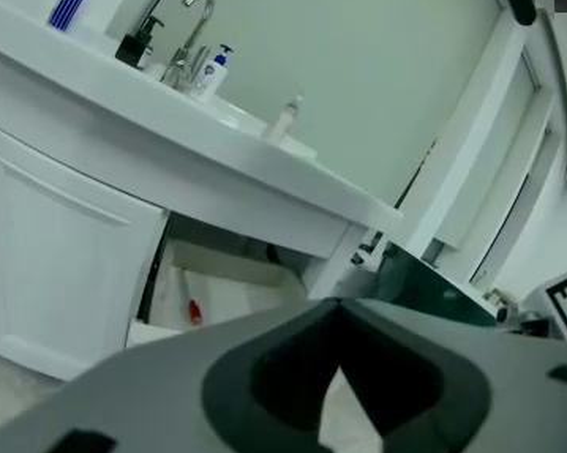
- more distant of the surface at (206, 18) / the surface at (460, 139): surface at (460, 139)
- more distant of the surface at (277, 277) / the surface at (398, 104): surface at (398, 104)
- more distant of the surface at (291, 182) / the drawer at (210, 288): drawer at (210, 288)
